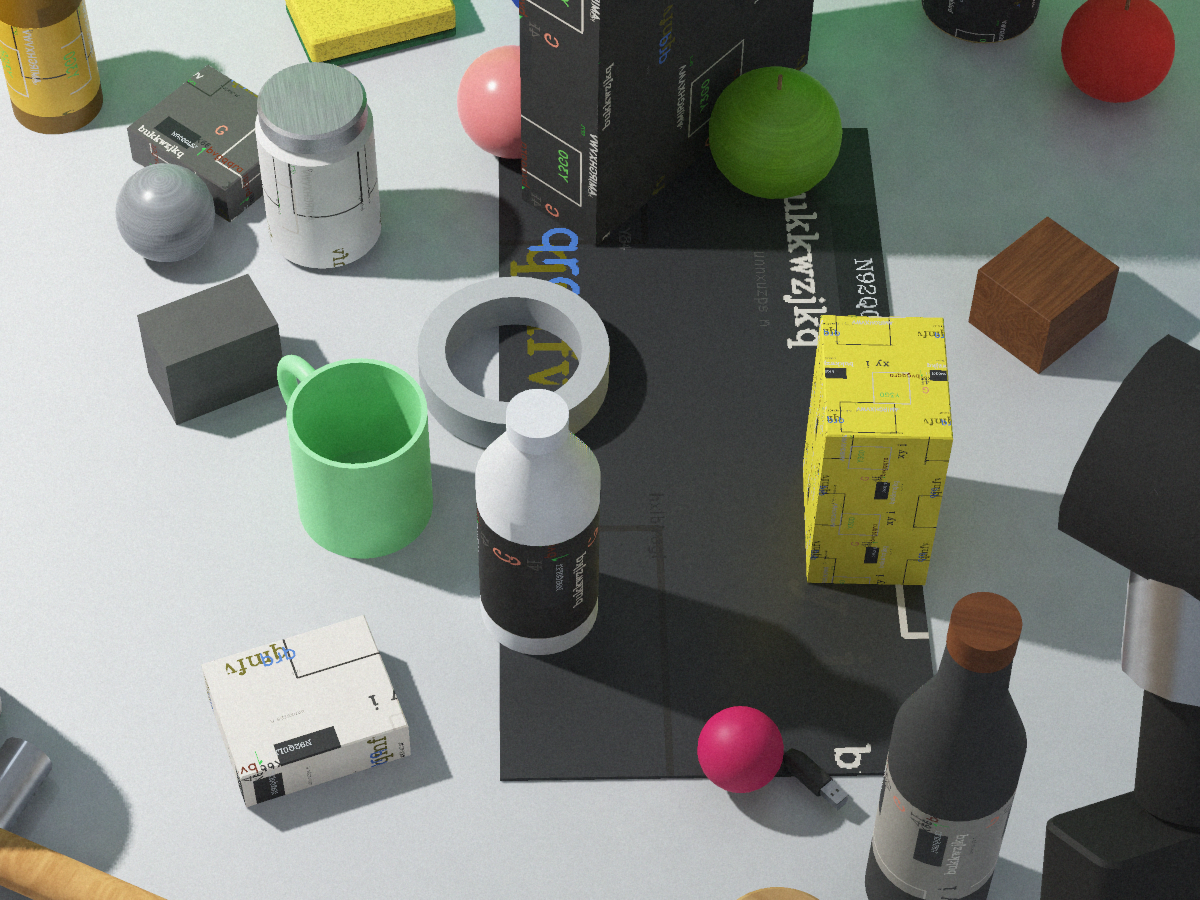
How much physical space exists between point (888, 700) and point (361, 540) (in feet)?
0.95

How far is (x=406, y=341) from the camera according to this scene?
149.9cm

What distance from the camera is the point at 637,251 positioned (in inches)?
60.61

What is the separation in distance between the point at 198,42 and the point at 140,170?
6.55 inches

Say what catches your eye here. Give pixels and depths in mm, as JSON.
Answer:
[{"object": "bottle", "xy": [952, 765], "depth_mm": 1156}]

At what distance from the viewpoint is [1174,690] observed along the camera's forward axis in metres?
0.94

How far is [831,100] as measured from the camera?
1.53m

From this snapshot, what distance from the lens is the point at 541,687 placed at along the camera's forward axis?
135.6 cm

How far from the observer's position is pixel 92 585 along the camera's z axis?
54.88 inches

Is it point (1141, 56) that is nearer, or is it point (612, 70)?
point (612, 70)

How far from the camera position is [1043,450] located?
1.46m

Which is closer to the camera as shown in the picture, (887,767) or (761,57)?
(887,767)

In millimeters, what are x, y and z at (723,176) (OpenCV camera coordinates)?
(74, -163, 1577)

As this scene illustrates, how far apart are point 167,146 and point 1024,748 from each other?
25.92 inches

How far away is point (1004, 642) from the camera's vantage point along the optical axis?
3.617 feet

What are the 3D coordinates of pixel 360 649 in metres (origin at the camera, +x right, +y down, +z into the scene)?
(-0.121, 0.101, 1.337)

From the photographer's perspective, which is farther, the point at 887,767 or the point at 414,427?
the point at 414,427

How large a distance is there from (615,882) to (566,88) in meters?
0.45
